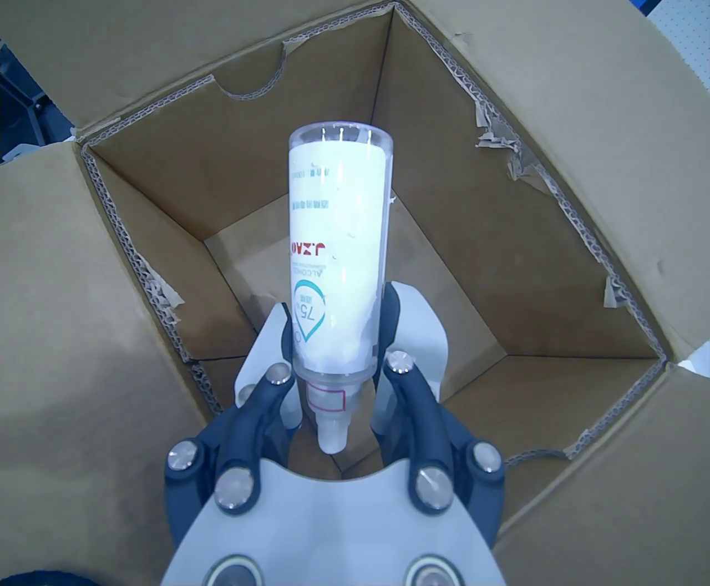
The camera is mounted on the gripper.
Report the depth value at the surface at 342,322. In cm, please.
10.5 centimetres.
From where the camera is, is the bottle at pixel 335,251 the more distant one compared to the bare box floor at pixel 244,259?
No.
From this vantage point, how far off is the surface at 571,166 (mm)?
152 millimetres.
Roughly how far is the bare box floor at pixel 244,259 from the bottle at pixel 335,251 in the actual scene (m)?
0.222 metres.
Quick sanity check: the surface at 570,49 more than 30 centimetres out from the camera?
No.
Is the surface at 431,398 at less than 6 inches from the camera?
Yes.
